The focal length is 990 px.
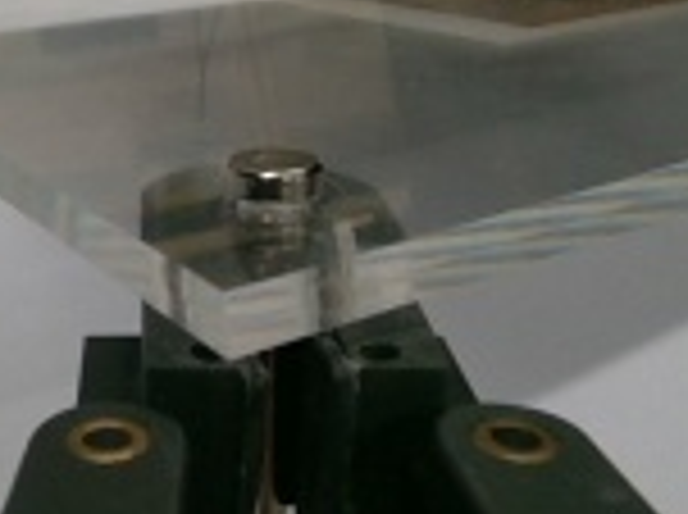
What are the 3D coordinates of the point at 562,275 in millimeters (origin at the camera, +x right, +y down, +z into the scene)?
(50, 4, 249)

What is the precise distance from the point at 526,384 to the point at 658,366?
35 millimetres

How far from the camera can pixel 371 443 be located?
79 millimetres

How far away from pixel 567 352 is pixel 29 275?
118 millimetres

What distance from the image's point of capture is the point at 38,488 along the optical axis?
6.4 centimetres

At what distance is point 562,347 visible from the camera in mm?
230

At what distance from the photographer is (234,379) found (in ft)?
0.260

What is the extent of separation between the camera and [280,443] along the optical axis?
87mm

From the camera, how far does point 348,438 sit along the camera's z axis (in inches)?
3.08

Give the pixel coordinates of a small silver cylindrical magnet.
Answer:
(271, 179)

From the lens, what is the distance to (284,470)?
0.087 meters

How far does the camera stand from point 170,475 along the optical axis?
67 mm

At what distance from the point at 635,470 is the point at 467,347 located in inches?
1.55

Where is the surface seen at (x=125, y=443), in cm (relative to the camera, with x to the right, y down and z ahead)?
(-1.6, 1.4, 7.2)
